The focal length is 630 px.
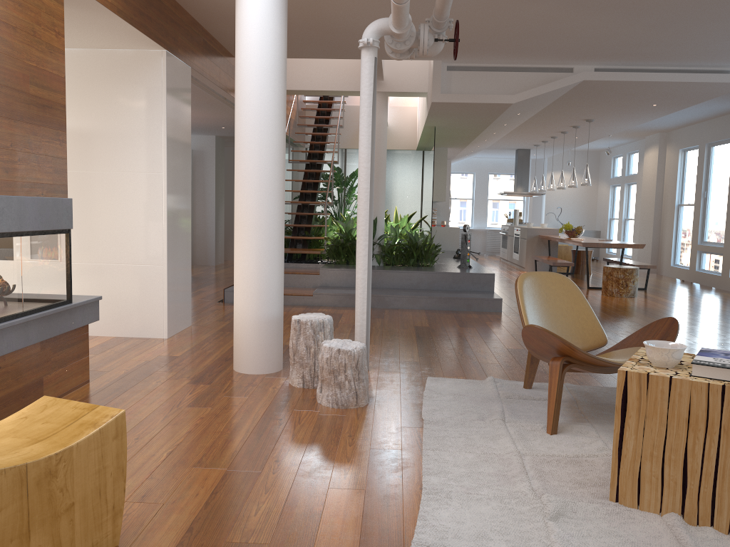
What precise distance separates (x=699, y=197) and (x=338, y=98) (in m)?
6.71

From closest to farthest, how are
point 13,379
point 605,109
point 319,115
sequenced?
point 13,379 → point 605,109 → point 319,115

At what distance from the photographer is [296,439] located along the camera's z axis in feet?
9.67

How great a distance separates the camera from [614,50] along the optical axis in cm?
623

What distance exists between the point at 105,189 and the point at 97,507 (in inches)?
143

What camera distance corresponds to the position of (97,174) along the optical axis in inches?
197

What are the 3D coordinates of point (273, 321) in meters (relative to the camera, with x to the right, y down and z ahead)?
(-0.59, 0.31, 4.10)

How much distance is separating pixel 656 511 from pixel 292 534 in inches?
51.2

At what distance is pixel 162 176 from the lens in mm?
4991

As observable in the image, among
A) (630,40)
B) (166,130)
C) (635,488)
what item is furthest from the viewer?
(630,40)

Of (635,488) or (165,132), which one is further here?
(165,132)

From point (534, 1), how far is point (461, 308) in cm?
327

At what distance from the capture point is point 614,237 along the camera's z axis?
1492cm

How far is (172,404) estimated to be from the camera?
3416 mm

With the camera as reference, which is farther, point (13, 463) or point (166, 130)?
point (166, 130)

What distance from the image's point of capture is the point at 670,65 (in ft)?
22.1

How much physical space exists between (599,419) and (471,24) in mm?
3647

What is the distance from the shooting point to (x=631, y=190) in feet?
46.2

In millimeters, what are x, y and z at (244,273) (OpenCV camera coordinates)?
(-772, 2, 4040)

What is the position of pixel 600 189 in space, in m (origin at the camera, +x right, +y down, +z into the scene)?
(5.90, -2.12, 15.84)

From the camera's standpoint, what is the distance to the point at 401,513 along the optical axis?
2.25 metres

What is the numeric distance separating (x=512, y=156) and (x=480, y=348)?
11.6 meters

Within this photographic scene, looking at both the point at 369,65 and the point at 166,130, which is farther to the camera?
the point at 166,130
